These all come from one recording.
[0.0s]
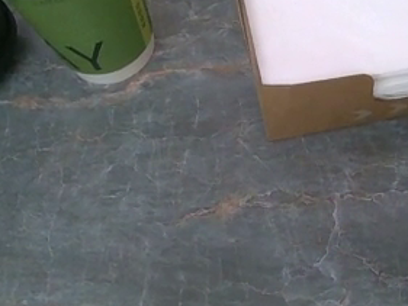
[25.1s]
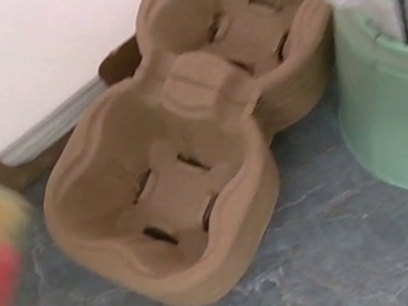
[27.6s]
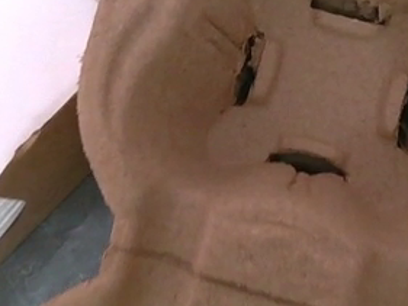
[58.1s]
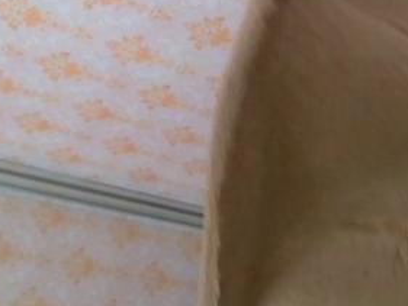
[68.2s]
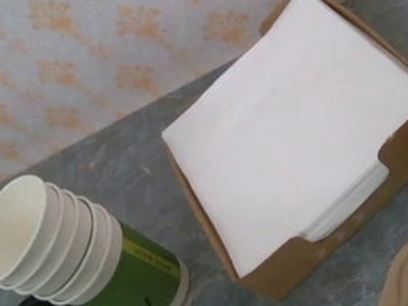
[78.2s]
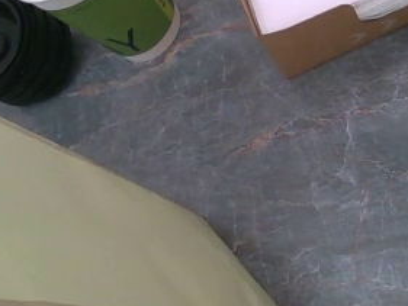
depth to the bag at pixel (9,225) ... 0.17 m.
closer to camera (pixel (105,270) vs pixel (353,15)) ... Pixel (105,270).
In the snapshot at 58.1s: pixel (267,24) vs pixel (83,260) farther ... Pixel (83,260).
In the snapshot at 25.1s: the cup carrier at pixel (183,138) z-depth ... 0.31 m.
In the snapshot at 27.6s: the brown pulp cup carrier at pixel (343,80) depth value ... 0.15 m.
